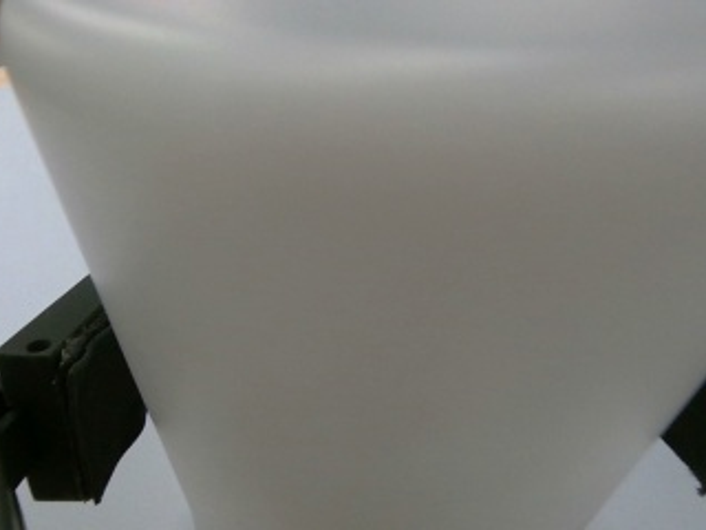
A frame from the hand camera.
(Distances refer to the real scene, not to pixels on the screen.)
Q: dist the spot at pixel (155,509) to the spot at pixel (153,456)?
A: 1.4 centimeters
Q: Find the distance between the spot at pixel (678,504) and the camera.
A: 12.3 centimeters
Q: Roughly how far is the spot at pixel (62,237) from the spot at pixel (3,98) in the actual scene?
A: 15.8 centimeters
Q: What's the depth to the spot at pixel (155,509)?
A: 12.7 centimeters
